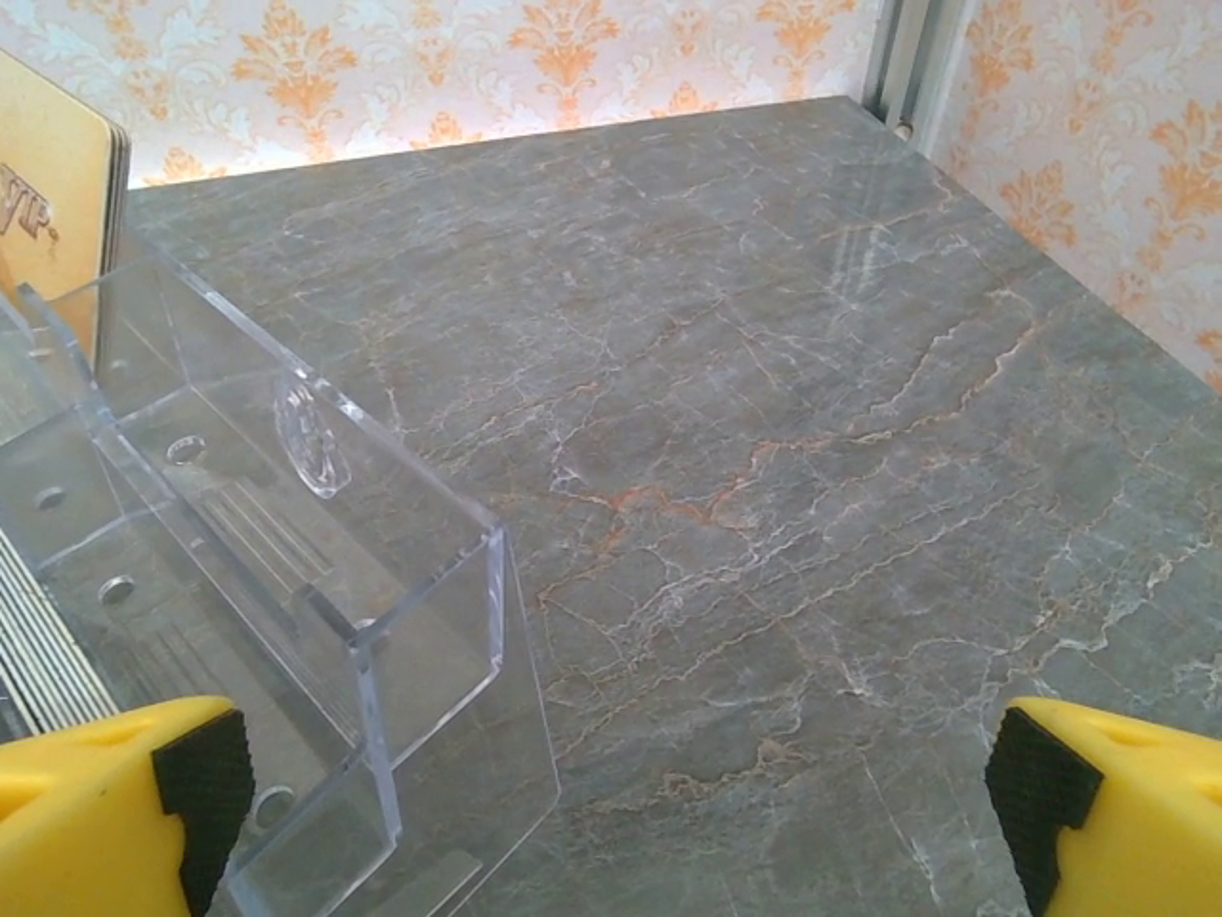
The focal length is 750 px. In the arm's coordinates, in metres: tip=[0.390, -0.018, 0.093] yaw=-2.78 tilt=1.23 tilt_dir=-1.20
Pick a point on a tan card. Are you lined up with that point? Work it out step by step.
Tan card: pixel (48, 211)
Going straight down, the gripper lands at: (635, 903)
Error right in the image ≈ -0.113 m
Error up in the image ≈ 0.099 m
Image right, in the arm's axes = (cos(yaw), sin(yaw)) = (cos(-2.78), sin(-2.78)) = (-0.935, -0.354)
Image up, in the arm's axes = (-sin(yaw), cos(yaw)) = (0.354, -0.935)
Move = error right · image right + error up · image up = -0.113 · (-0.935, -0.354) + 0.099 · (0.354, -0.935) = (0.141, -0.053) m
New position = tip + move = (0.390, -0.018) + (0.141, -0.053) = (0.531, -0.071) m
Distance to move = √(0.141² + (-0.053)²) = 0.151 m
Lined up (within 0.02 m)? 0.151 ≥ 0.02, so no
